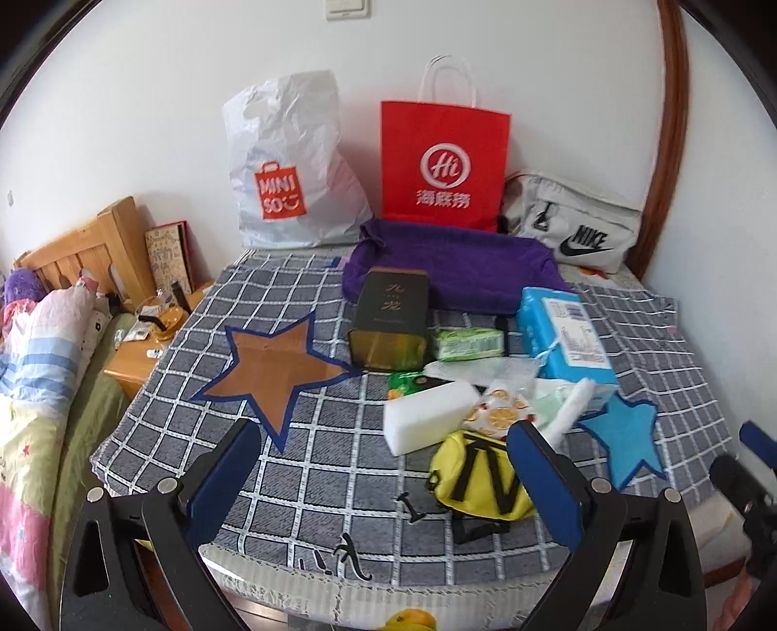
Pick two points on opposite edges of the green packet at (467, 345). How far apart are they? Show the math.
Physical span ≈ 3.5 cm
Edges: (467, 327), (467, 359)
Span in pixels = 359 − 327 = 32 px
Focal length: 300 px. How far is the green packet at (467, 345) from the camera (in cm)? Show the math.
Depth = focal length × physical span / span in pixels = 300 × 3.5 / 32 = 32.8 cm
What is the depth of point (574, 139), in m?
0.464
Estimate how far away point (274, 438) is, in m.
0.267
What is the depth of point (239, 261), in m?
0.506
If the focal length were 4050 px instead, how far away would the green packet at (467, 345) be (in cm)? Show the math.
Depth = focal length × physical span / span in pixels = 4050 × 3.5 / 32 = 443.0 cm
